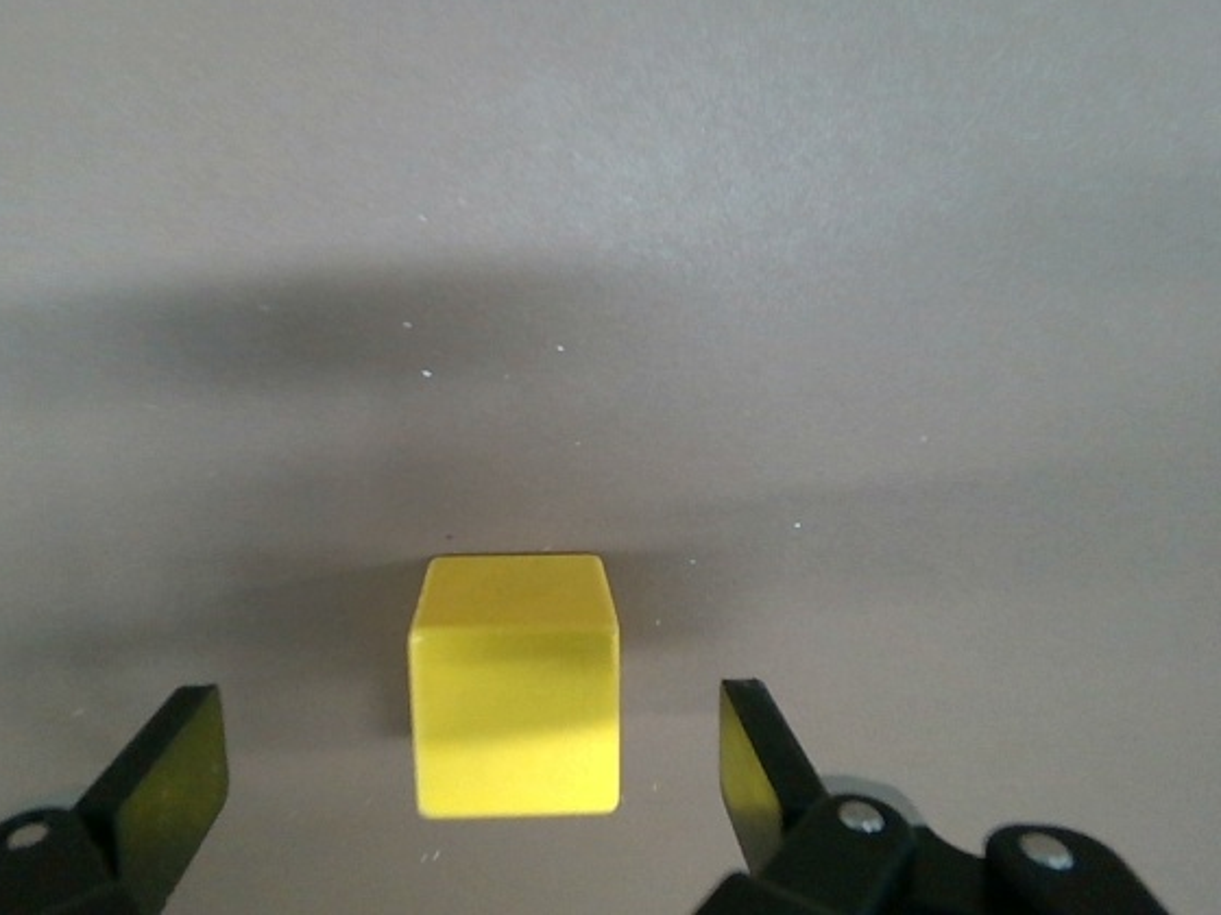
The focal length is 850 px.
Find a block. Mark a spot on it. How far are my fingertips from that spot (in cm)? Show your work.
Where the fingertips would meet: at (473, 702), depth ≈ 16.4 cm
Block: at (515, 632), depth ≈ 20.3 cm
Ahead = object depth − fingertip depth = 20.3 − 16.4 = 3.9 cm
Right of the fingertips ≈ 0.8 cm
Down from the fingertips ≈ -0.3 cm
Total distance = √(ahead² + right² + down²) = √(3.9² + 0.8² + (-0.3)²) = 4.0 cm
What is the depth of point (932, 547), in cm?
24.8
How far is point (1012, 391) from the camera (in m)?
0.240
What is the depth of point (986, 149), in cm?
22.8
